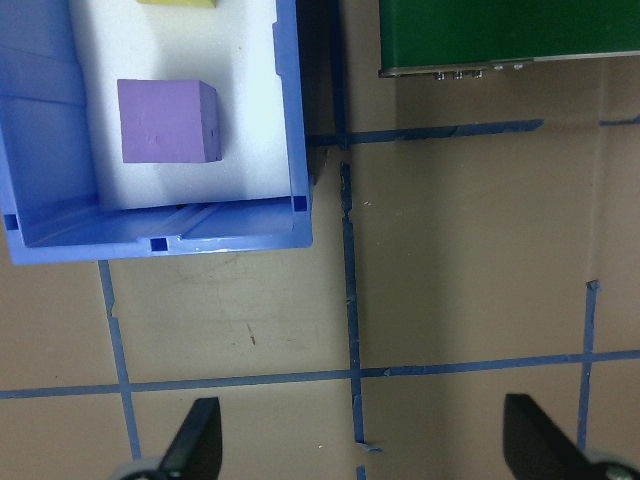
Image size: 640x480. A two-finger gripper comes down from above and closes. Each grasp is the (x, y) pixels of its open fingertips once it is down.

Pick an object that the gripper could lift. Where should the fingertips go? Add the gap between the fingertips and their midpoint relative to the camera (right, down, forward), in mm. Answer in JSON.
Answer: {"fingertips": [[137, 75], [208, 173]], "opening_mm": 90, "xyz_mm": [-118, -90, 362]}

